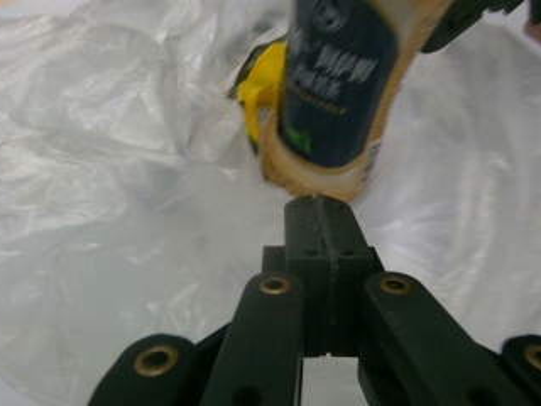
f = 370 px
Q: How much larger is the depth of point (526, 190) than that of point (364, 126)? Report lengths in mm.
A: 65
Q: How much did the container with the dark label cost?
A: The photo doesn't show what it cost, so I can't tell.
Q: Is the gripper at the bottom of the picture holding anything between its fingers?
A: No, its fingers look closed with nothing between them.
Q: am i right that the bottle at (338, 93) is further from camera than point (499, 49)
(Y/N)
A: N
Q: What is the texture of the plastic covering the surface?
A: Wrinkled and shiny
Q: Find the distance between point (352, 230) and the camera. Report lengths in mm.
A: 91
